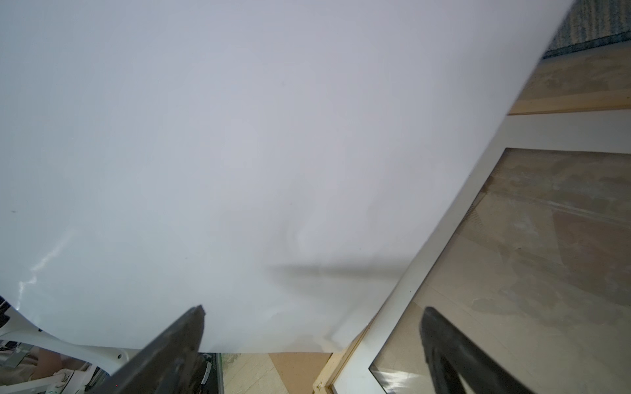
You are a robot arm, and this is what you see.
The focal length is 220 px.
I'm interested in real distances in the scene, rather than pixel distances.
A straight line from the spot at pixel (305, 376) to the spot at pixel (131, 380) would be 0.315 m long.
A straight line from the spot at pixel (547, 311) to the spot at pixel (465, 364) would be 0.197 m long.
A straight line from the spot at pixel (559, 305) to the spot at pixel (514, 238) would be 0.063 m long.
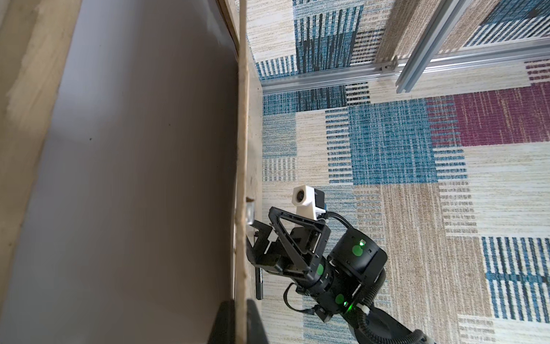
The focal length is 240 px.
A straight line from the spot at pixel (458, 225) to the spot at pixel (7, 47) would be 0.795 m long.
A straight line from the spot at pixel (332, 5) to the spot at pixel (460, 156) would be 0.464 m long.
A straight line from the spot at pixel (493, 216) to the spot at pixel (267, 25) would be 0.665 m long.
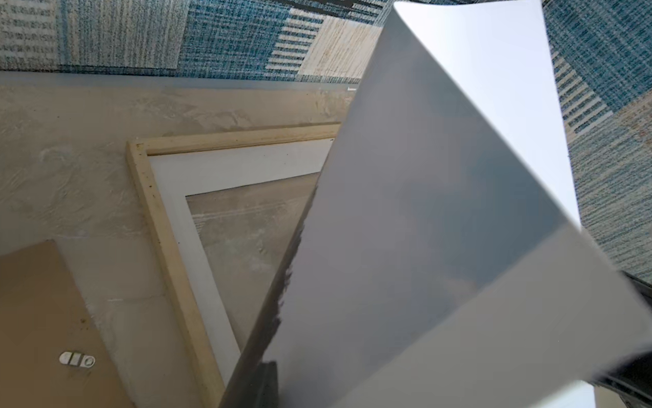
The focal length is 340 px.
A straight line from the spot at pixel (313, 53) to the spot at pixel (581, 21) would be 0.470 m long.
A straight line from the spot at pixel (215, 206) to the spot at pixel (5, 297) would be 0.181 m long.
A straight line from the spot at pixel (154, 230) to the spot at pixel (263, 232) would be 0.116 m long.
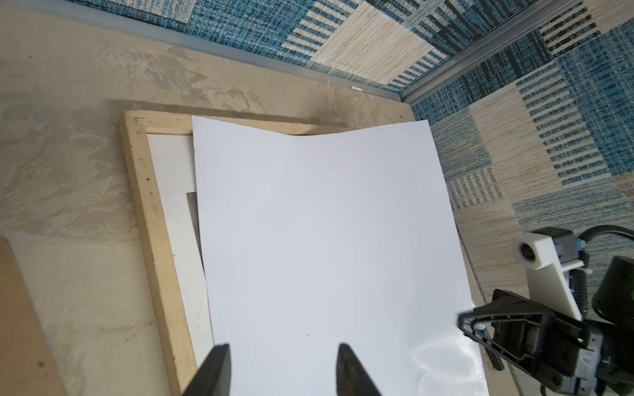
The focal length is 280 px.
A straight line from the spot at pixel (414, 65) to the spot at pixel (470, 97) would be 0.149 m long.
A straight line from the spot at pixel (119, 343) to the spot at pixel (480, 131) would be 0.721 m long.
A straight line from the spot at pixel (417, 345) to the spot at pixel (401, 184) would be 0.182 m long.
